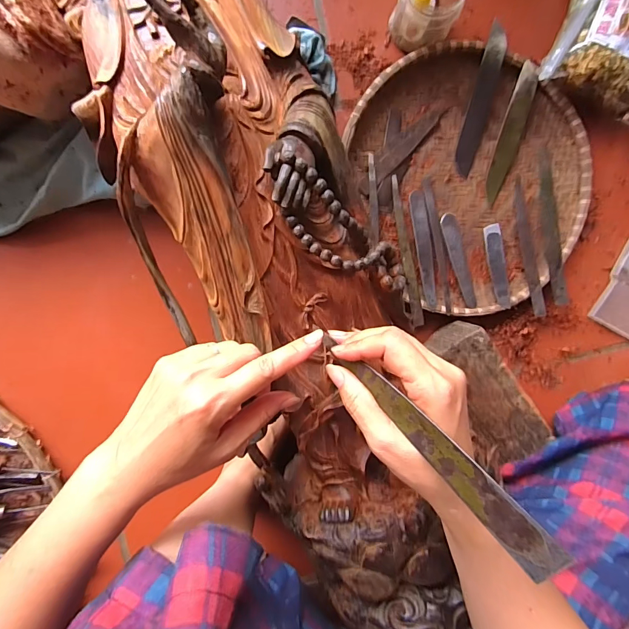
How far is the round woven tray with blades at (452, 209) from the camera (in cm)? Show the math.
Edge pixels: (467, 41), (467, 317)
Real size ≈ 36.7 cm
Size in the image = 317 - 41 = 276 px
Focal length ≈ 380 px
Distance from the camera = focal length × real size / size in the image = 380 × 36.7 / 276 = 50.5 cm
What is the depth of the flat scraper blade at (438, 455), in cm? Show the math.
Edge pixels: (359, 360), (556, 574)
Real size ≈ 17.4 cm
Size in the image = √((556 - 359)² + (574 - 360)²) = 291 px
Distance from the camera = focal length × real size / size in the image = 380 × 17.4 / 291 = 22.7 cm
